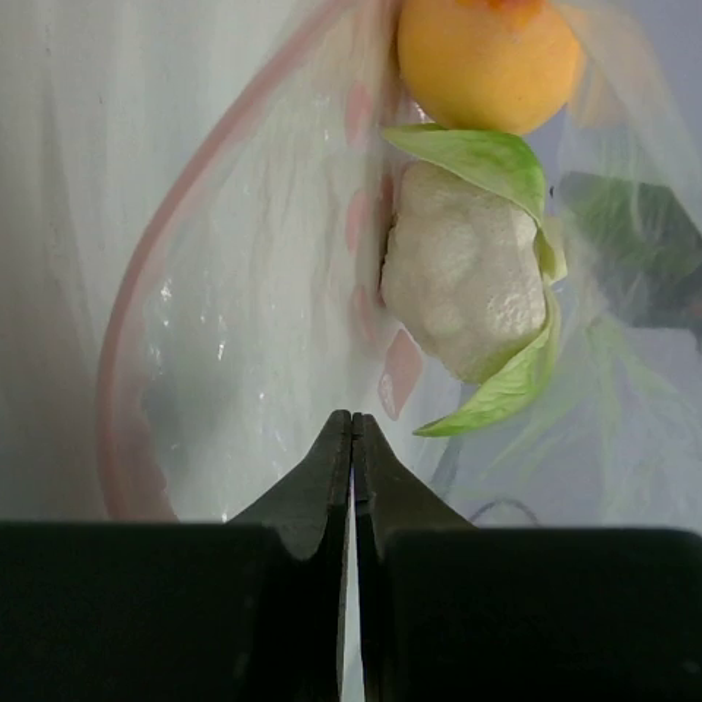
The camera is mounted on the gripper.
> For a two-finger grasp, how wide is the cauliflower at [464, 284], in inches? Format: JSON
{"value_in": 3.1}
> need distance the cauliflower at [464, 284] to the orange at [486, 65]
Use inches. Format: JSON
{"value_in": 3.5}
